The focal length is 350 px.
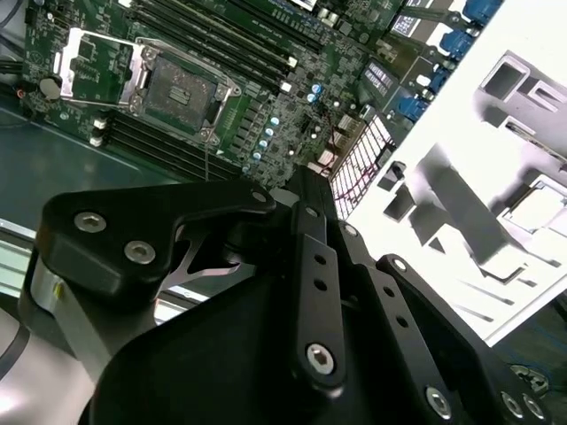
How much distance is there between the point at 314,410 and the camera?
0.061m

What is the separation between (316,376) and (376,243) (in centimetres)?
40.0

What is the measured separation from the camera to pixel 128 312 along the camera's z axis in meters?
0.074

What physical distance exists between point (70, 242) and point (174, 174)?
12.57 inches

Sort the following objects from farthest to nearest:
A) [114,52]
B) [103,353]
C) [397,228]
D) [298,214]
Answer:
[397,228], [114,52], [298,214], [103,353]

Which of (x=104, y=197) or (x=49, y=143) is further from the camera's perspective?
(x=49, y=143)

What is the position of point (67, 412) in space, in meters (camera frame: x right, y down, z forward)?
(-0.239, 0.225, 0.385)

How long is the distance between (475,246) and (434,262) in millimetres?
175

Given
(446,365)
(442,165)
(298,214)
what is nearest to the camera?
(446,365)

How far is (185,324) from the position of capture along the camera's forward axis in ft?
0.224

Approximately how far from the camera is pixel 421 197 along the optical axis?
401 millimetres

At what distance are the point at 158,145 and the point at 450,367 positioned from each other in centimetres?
33.7

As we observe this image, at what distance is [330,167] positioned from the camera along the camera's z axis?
0.339m

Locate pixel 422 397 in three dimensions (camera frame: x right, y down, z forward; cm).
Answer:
(2.6, 3.5, 6.5)

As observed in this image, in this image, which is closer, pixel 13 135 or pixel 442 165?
pixel 13 135

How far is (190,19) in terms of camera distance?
11.81 inches

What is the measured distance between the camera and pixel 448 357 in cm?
9.6

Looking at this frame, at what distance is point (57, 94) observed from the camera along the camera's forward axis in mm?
335

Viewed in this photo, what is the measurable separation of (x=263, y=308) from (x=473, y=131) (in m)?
0.358

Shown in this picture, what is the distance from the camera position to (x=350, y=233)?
130 mm

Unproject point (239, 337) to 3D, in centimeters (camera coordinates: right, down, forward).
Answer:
(-0.9, 2.6, 7.1)

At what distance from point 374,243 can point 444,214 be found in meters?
0.091

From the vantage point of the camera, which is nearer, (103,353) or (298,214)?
(103,353)
